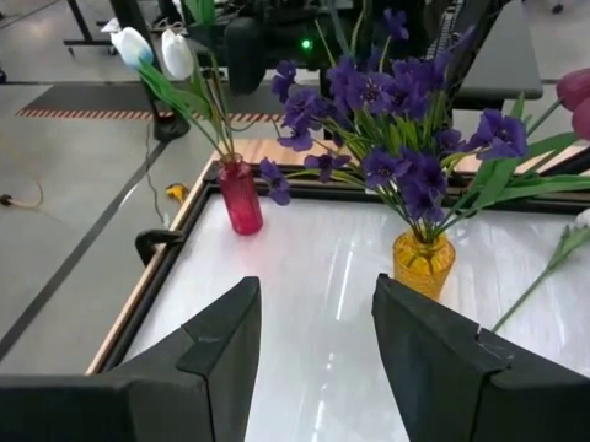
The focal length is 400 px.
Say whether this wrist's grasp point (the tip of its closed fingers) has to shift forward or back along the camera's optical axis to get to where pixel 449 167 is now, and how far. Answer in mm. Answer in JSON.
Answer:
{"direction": "forward", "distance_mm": 216}

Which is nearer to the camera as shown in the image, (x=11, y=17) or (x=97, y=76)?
(x=97, y=76)

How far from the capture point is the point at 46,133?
2778mm

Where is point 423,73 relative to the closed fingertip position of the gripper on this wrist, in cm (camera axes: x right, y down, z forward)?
(8.5, -12.6, 17.9)

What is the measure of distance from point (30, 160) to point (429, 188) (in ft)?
9.62

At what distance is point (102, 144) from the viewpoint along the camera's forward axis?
8.469ft

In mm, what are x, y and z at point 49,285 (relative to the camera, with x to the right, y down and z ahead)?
(-1114, 293, 1756)

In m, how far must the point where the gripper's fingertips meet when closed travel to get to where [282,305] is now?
0.44

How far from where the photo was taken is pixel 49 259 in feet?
6.14

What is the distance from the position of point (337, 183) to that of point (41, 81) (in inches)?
150.11

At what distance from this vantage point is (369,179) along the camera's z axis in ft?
0.98

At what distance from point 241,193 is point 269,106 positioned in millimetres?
2050

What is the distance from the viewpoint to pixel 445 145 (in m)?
0.32

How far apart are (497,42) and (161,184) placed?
5.808 ft

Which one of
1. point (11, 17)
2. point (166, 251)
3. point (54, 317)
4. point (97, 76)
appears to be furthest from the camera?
point (11, 17)

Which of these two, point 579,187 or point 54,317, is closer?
point 579,187

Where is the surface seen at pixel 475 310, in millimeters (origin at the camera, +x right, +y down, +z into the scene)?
(226, 112, 506)

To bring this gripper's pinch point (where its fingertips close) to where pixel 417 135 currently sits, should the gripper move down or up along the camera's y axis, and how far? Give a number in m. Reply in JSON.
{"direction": "up", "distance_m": 0.085}

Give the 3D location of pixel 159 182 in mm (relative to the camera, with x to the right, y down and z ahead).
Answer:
(-766, -217, 2214)

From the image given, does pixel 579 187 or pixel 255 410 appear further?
pixel 255 410

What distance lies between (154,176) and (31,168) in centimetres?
89.8

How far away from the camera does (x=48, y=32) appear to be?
14.364 ft

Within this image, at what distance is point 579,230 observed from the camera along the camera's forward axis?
0.56m

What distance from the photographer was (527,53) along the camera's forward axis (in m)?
0.85

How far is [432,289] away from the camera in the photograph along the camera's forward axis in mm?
498

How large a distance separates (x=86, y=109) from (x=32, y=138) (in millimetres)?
433

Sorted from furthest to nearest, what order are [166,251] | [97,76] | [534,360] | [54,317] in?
[97,76] → [54,317] → [166,251] → [534,360]
